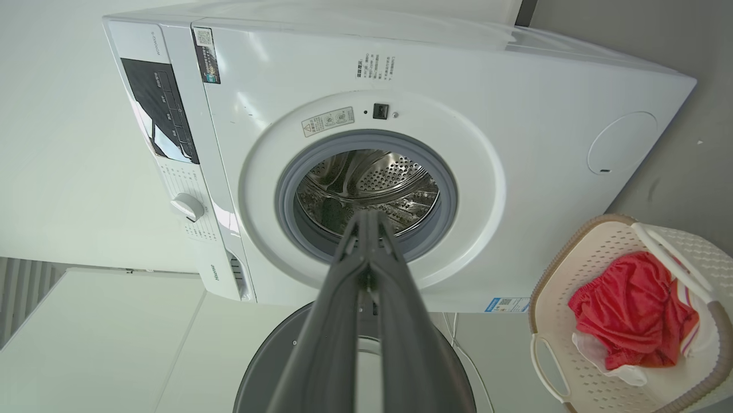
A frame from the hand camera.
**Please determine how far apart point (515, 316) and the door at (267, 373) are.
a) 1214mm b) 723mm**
b)

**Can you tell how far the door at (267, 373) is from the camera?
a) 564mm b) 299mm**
a)

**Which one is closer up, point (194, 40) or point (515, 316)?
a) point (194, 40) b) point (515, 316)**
a)

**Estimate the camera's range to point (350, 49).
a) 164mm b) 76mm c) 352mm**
c)

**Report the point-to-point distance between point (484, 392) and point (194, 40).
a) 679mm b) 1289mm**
b)

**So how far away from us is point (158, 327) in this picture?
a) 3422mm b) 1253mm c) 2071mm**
b)

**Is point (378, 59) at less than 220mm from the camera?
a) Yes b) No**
b)

